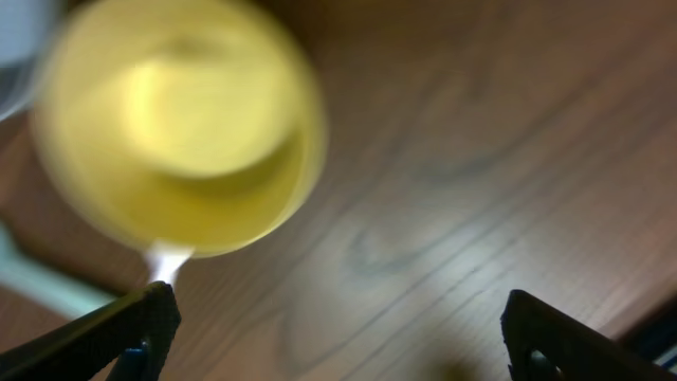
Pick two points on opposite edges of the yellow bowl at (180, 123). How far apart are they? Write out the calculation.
Physical size ≈ 16.8 cm
Edges: (35, 128), (324, 128)
Size in pixels = 324 - 35 = 289 px
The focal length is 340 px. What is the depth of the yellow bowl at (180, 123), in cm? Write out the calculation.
Depth = focal length * physical size / size in pixels = 340 * 16.8 / 289 = 19.8 cm
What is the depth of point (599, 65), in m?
0.190
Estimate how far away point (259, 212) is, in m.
0.199
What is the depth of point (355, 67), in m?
0.189
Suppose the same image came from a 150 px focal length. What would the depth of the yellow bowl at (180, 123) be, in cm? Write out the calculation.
Depth = focal length * physical size / size in pixels = 150 * 16.8 / 289 = 8.7 cm
